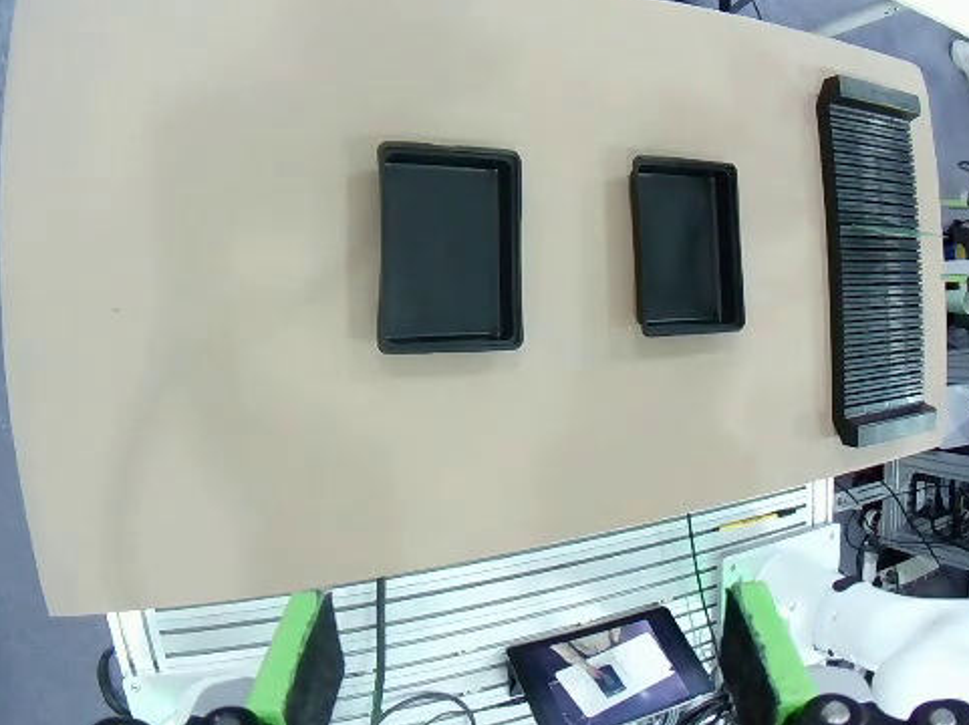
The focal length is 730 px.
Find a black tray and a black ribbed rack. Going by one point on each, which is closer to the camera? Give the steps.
Black tray: at (683, 198), depth ≈ 78.0 cm
Black ribbed rack: at (867, 158), depth ≈ 86.8 cm
Comparison: 78.0 < 86.8
Answer: black tray
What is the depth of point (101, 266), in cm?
55.1
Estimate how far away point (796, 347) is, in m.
0.867
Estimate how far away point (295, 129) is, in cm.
60.9
